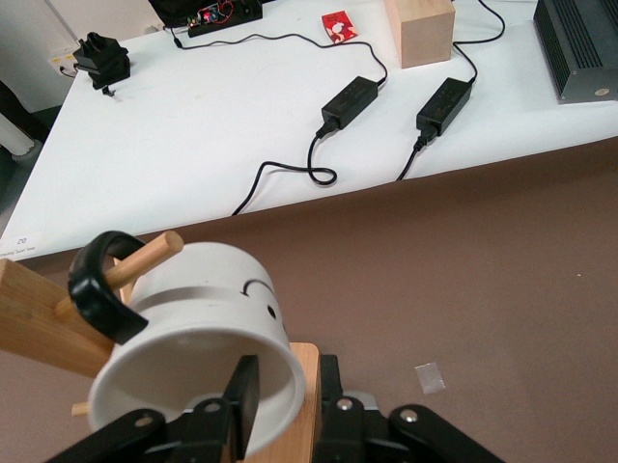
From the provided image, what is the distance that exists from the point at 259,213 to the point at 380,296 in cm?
23.3

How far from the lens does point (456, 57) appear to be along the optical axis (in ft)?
2.325

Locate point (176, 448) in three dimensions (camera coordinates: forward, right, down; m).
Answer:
(0.092, -0.034, 0.053)

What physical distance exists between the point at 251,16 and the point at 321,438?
1057 millimetres

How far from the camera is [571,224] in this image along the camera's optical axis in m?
0.476

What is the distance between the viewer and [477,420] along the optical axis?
37.9 centimetres

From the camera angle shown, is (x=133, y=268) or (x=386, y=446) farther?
(x=133, y=268)

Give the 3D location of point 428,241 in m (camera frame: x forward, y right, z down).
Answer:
(0.502, 0.156, 0.008)

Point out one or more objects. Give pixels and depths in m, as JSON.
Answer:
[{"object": "black handle", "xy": [100, 292], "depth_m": 0.145}, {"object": "peg", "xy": [135, 266], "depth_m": 0.157}]

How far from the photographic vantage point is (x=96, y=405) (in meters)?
0.167

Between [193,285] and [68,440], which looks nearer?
[193,285]

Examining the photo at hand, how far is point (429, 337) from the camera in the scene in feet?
1.421

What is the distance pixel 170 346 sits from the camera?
0.191m

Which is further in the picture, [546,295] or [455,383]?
[546,295]

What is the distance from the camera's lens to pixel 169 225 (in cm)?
61.6

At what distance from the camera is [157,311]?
0.165 m

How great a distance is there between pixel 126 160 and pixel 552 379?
2.510 ft

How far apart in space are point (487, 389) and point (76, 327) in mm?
384
